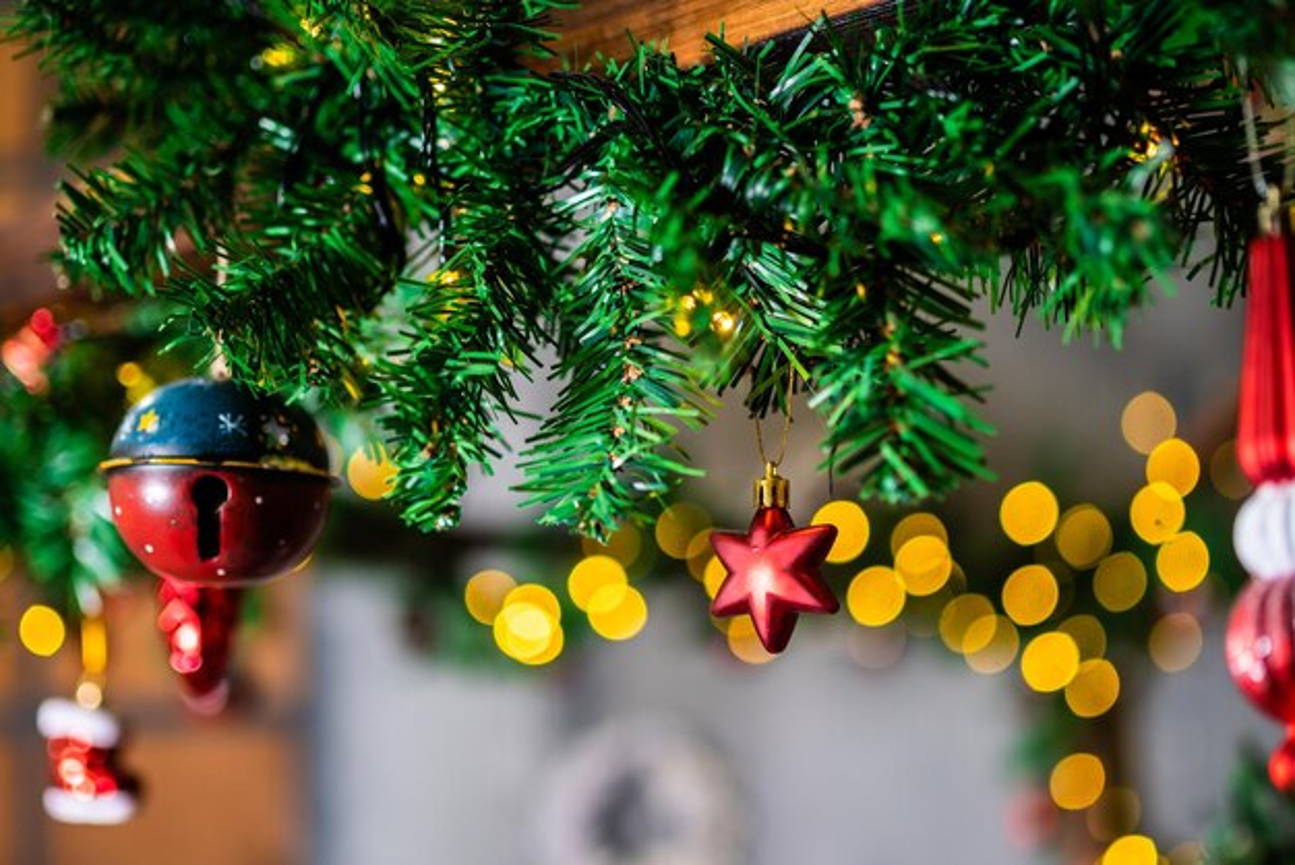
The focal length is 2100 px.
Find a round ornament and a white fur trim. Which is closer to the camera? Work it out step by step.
Round ornament: pixel (218, 483), depth ≈ 72.7 cm
White fur trim: pixel (89, 808), depth ≈ 96.7 cm
Comparison: 72.7 < 96.7
Closer: round ornament
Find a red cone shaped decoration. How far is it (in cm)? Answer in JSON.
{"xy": [199, 640], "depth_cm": 83.5}
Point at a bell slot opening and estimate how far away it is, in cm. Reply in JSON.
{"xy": [209, 514], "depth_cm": 72.6}
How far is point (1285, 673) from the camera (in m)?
0.553
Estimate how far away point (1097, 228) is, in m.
0.566
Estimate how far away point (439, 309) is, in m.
0.684
